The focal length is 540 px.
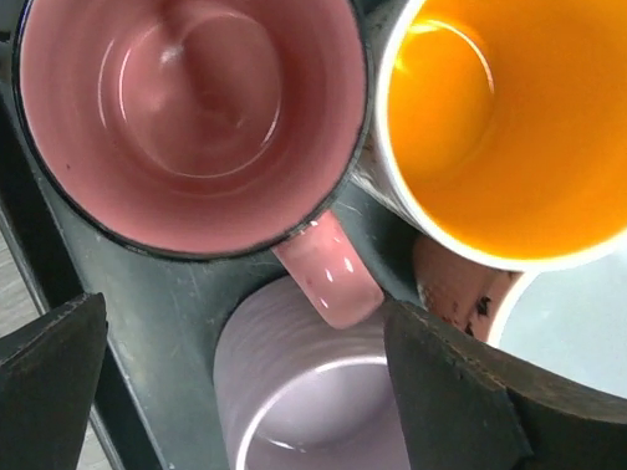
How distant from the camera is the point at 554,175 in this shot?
0.597 ft

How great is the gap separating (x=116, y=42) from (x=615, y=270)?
0.608ft

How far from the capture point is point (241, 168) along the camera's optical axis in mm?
152

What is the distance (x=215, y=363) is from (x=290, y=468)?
6.2 centimetres

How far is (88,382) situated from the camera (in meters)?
0.131

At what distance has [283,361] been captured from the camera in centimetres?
19.4

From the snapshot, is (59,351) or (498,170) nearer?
(59,351)

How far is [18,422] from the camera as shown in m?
0.090

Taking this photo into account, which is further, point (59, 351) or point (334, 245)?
point (334, 245)

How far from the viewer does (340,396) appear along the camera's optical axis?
0.931 ft

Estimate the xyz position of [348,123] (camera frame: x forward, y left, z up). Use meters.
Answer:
(0.131, -0.008, 0.027)

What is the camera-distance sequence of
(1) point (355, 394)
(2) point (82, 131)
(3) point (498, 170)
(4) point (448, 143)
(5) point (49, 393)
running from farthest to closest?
(1) point (355, 394), (4) point (448, 143), (3) point (498, 170), (2) point (82, 131), (5) point (49, 393)

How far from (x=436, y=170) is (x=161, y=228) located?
140 millimetres

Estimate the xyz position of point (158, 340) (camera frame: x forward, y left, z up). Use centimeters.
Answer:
(26.0, 7.7, -5.2)

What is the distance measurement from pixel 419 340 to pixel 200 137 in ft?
0.267

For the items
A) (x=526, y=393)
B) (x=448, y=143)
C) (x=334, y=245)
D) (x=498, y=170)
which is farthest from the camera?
(x=448, y=143)

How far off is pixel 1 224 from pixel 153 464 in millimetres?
146

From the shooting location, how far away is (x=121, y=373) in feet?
0.850

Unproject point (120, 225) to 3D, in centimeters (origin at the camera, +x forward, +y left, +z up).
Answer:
(12.9, 4.8, 0.2)

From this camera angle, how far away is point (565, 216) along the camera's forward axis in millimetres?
164

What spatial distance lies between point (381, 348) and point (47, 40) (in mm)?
140

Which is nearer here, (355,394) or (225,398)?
(225,398)

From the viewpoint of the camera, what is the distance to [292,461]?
0.269 meters
